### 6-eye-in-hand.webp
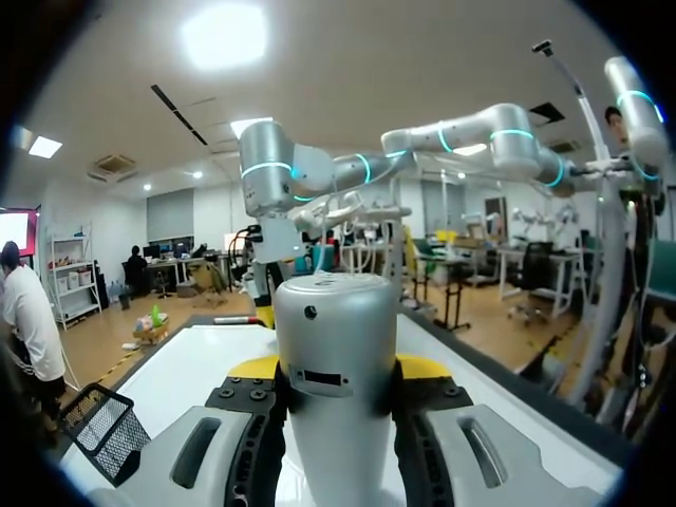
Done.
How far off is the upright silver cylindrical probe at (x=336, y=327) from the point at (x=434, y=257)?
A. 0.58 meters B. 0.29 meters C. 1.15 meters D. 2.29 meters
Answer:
D
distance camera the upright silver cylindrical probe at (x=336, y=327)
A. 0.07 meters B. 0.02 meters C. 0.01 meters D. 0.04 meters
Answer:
A
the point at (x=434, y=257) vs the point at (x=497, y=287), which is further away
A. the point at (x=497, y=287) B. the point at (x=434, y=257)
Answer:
A
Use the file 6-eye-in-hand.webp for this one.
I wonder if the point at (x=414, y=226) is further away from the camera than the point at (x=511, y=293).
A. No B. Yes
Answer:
B
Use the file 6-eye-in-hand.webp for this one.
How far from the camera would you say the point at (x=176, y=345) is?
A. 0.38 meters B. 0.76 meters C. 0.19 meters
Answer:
A
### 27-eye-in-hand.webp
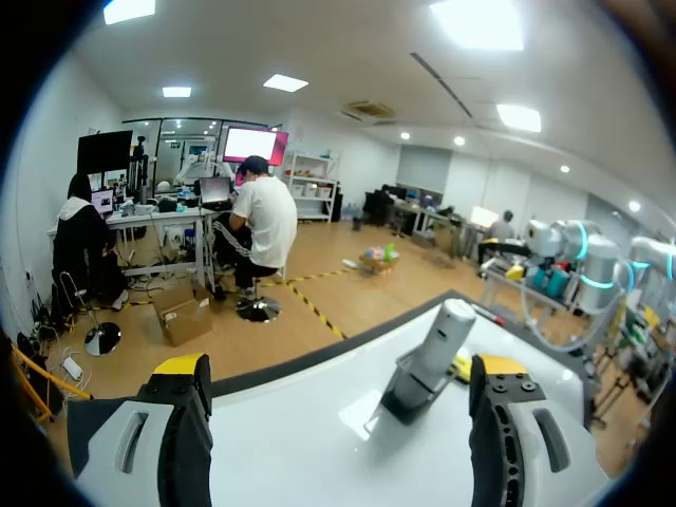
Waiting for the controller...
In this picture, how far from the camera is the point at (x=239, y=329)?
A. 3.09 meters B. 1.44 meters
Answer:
B
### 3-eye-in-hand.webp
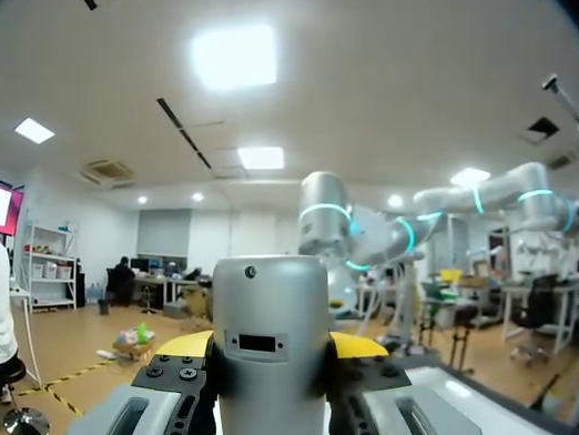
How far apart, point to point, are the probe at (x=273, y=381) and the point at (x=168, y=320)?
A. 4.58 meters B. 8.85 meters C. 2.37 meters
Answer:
A
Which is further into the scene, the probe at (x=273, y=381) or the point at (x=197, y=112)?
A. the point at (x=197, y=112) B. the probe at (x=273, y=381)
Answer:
A
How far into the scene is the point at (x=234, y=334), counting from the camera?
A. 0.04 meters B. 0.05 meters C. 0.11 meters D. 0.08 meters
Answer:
D
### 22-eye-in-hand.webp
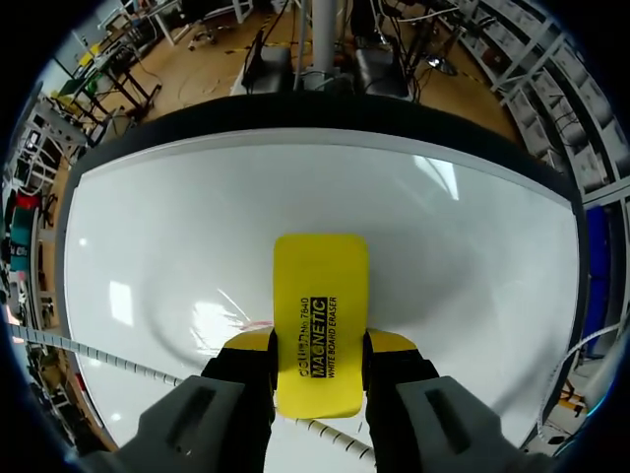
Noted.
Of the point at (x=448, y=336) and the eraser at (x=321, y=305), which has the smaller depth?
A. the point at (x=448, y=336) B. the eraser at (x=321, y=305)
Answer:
B
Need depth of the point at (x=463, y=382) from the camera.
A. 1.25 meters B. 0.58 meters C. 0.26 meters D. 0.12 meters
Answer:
D
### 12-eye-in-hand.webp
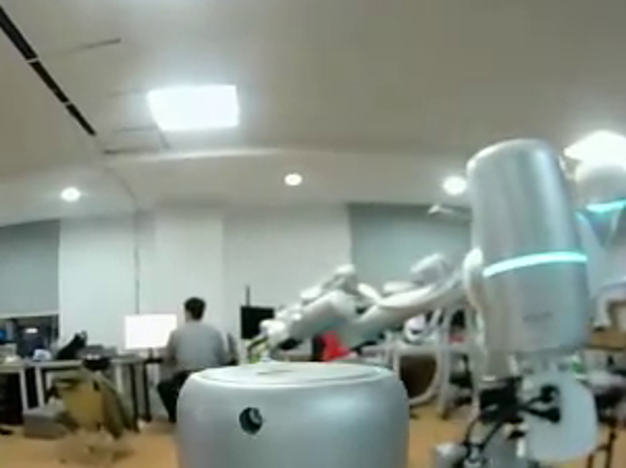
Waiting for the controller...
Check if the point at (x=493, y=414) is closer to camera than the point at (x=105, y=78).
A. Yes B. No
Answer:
A
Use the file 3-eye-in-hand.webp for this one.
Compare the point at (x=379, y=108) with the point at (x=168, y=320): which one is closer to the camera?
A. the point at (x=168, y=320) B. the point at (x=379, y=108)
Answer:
B
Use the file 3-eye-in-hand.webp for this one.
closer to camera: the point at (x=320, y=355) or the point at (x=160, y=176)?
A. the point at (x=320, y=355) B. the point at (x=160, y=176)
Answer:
A
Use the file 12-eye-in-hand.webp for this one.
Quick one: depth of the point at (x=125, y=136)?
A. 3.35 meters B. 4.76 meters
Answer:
A
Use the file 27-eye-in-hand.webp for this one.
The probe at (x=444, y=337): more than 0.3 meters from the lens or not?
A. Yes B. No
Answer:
B
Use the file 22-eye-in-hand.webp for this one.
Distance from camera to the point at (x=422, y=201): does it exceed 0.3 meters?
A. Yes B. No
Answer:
B
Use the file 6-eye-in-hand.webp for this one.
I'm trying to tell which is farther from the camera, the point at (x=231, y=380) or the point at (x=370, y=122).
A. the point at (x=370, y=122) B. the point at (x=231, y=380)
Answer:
A
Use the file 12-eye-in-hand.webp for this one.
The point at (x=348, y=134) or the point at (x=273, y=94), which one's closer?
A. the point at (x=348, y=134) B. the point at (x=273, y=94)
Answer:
B
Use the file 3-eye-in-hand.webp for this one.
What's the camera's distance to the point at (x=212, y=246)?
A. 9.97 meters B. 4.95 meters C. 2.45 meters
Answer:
B
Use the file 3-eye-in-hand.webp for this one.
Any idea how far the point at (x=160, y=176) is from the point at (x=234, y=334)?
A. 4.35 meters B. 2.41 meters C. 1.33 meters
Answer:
A
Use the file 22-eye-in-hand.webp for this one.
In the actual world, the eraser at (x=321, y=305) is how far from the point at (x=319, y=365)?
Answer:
0.03 meters
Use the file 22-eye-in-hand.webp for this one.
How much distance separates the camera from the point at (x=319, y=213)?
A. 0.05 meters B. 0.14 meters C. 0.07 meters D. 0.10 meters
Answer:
B
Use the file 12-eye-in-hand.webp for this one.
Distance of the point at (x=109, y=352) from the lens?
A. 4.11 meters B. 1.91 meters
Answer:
A
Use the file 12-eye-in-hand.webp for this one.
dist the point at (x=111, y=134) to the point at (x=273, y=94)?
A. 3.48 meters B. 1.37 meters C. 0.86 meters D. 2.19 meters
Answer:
B
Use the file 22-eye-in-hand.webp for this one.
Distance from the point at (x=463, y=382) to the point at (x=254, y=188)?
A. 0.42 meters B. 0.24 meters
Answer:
B
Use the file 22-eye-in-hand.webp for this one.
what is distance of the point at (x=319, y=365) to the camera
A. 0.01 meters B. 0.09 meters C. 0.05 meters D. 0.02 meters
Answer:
B
